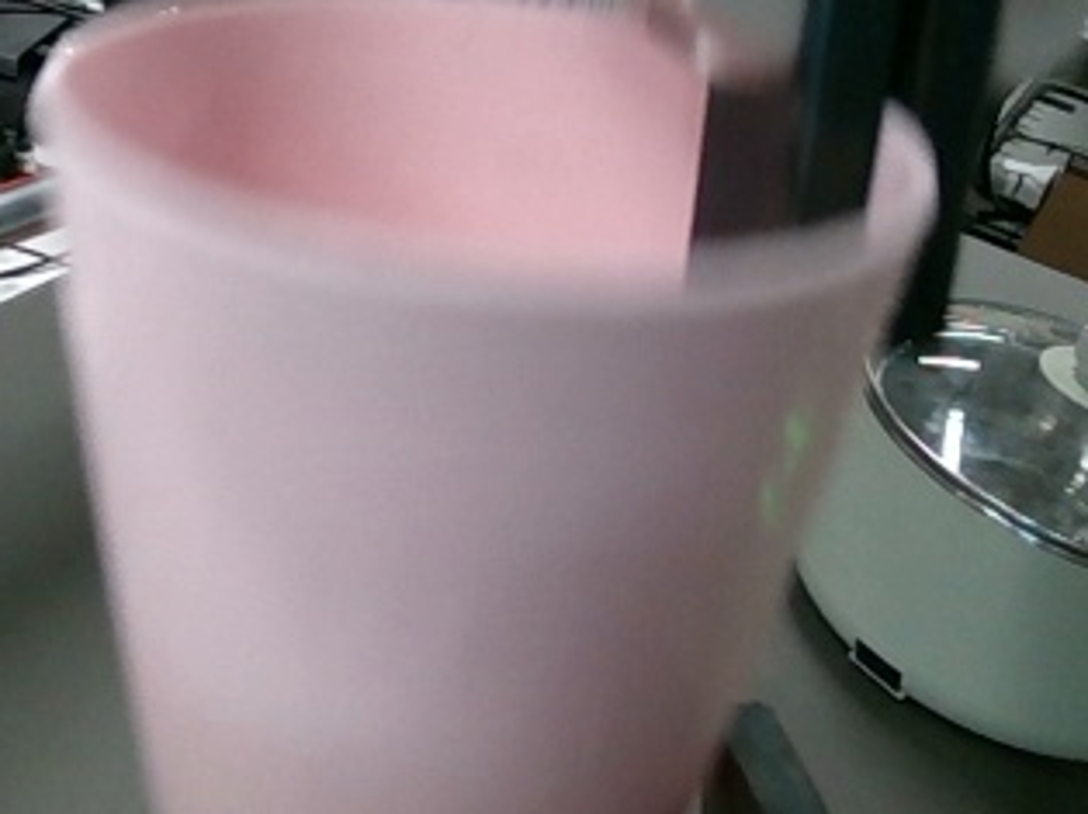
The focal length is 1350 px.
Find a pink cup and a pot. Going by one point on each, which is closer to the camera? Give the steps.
Pink cup: pixel (455, 483), depth ≈ 9.9 cm
Pot: pixel (1065, 545), depth ≈ 61.1 cm
Compare the depths: 9.9 < 61.1
Closer: pink cup
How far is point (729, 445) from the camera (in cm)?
10.2
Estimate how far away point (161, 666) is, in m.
0.120
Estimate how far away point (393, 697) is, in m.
0.109
